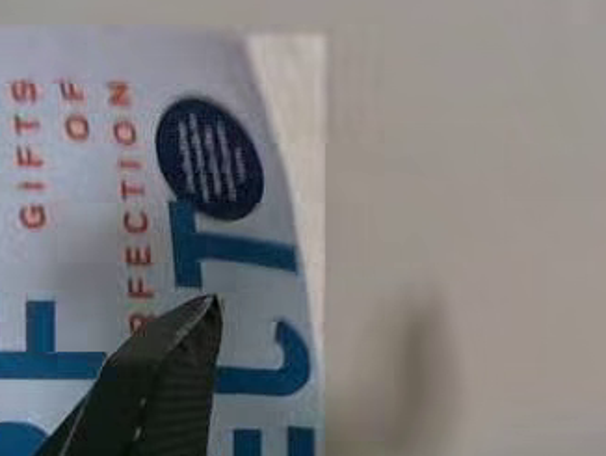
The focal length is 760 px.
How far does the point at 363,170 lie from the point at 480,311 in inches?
1.79

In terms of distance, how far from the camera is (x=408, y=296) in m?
0.185

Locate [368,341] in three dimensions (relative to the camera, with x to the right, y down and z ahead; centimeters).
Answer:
(1.6, 2.8, 18.4)

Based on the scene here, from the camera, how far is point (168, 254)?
169 mm

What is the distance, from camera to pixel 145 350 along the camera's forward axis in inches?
3.48

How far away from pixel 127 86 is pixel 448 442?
11.2 centimetres

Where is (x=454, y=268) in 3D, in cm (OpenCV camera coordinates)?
(3.8, 1.0, 18.5)

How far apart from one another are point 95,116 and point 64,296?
0.039 metres

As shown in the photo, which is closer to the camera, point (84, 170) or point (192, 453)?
point (192, 453)

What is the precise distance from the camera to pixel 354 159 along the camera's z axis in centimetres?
18.5

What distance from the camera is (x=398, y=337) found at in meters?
0.184

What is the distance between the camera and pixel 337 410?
0.599 feet

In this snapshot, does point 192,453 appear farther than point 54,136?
No

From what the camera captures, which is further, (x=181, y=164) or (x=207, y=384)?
(x=181, y=164)

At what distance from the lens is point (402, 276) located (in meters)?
0.185

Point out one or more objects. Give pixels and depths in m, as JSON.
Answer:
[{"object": "book", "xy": [30, 270], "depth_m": 0.165}]

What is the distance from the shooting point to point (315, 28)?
18.7cm

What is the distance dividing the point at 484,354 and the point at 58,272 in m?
0.100
